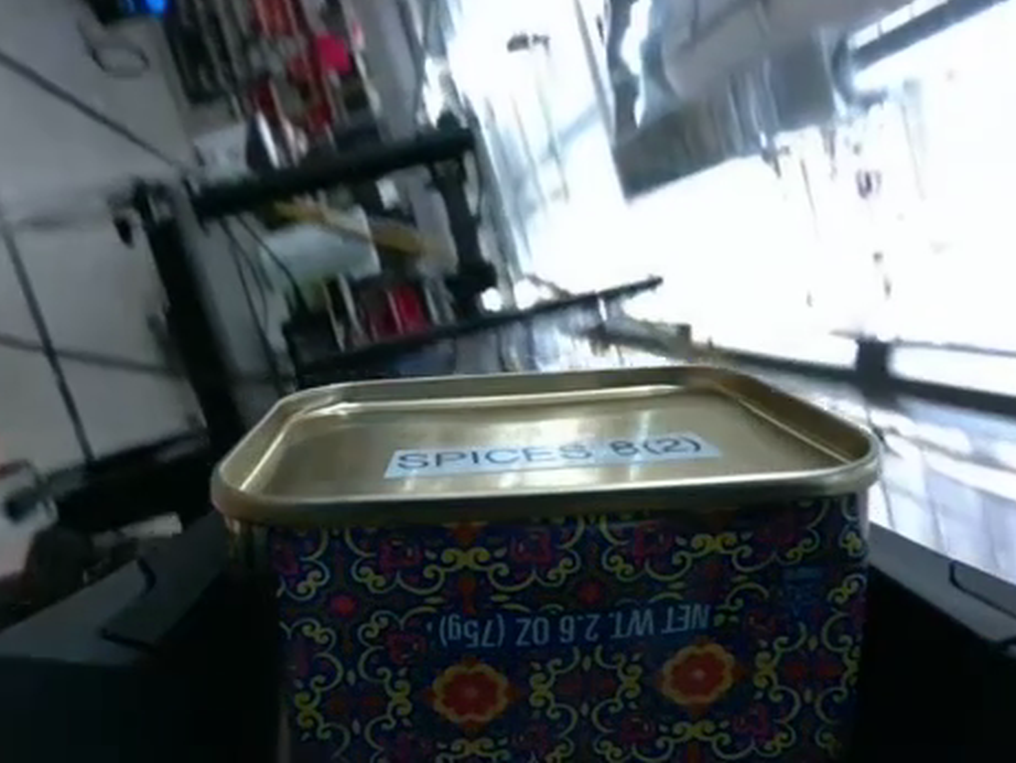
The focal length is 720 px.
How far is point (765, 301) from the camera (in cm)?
328.7
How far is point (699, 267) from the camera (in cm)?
371.4
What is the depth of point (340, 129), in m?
5.330
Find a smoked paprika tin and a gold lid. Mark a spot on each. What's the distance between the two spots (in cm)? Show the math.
Smoked paprika tin: pixel (554, 545), depth: about 6.6 cm
Gold lid: pixel (441, 450), depth: about 8.3 cm
Gap in the image plane: about 1.3 cm
Depth gap = 8.3 - 6.6 = 1.7 cm
Straight-line distance = sqrt(gap in the image plane^2 + depth gap^2) = sqrt(1.3^2 + 1.7^2) = 2.1 cm
